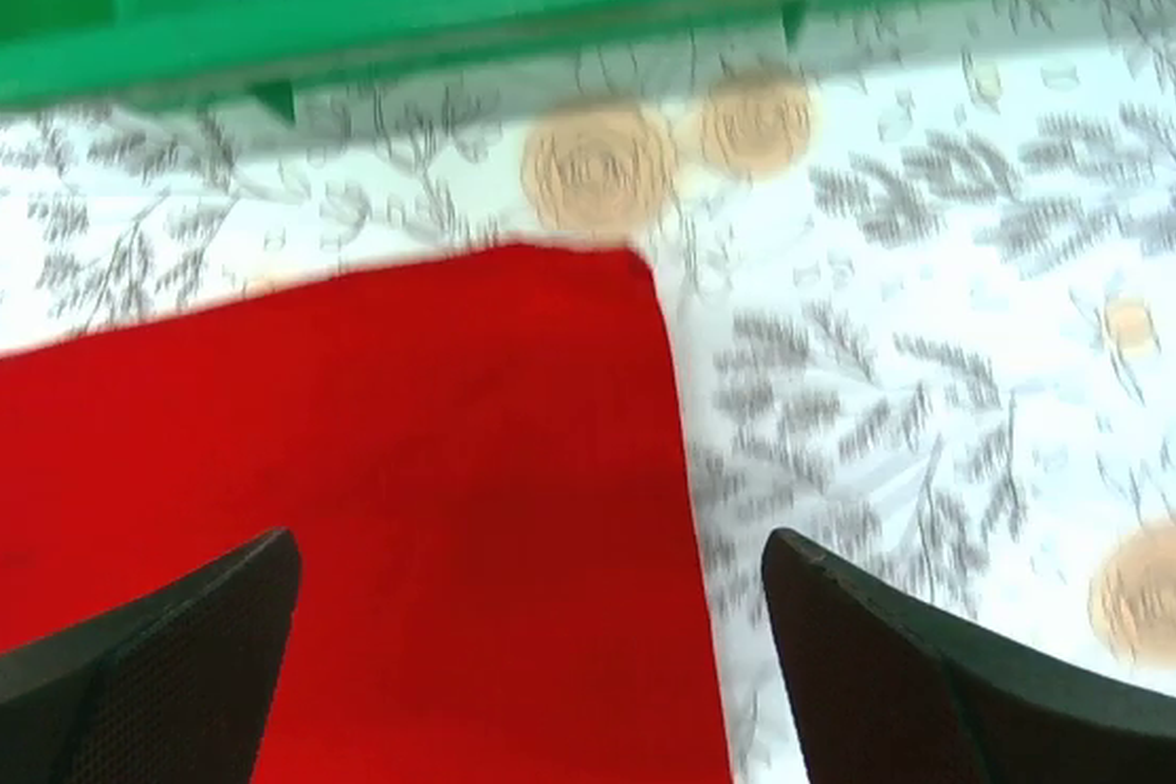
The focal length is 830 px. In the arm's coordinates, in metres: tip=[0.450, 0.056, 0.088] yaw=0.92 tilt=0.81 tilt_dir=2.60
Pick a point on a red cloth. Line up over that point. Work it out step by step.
Red cloth: pixel (495, 761)
Going straight down, the gripper lands at: (563, 497)
Offset right in the image ≈ -0.018 m
Offset up in the image ≈ -0.074 m
Image right, in the arm's axes = (cos(yaw), sin(yaw)) = (cos(0.92), sin(0.92)) = (0.606, 0.796)
Image up, in the arm's axes = (-sin(yaw), cos(yaw)) = (-0.796, 0.606)
Move = offset right × image right + offset up × image up = -0.018 × (0.606, 0.796) + (-0.074) × (-0.796, 0.606) = (0.048, -0.059) m
New position = tip + move = (0.450, 0.056) + (0.048, -0.059) = (0.498, -0.003) m
Length of the move = √(0.048² + (-0.059)²) = 0.076 m
Already lined up (within 0.02 m)? 0.076 ≥ 0.02, so no
